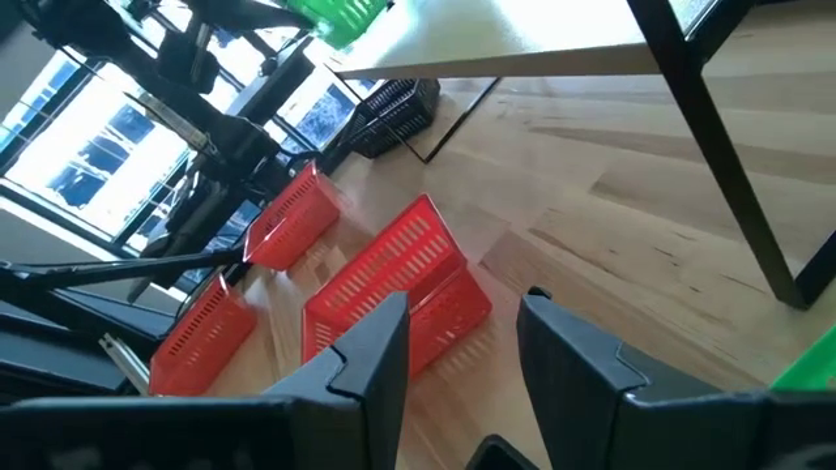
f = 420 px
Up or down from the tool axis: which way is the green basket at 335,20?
up
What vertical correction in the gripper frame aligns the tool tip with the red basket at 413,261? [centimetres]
down: 9.7 centimetres
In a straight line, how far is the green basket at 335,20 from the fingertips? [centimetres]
38.7 centimetres
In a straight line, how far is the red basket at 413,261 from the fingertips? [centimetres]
26.6 centimetres
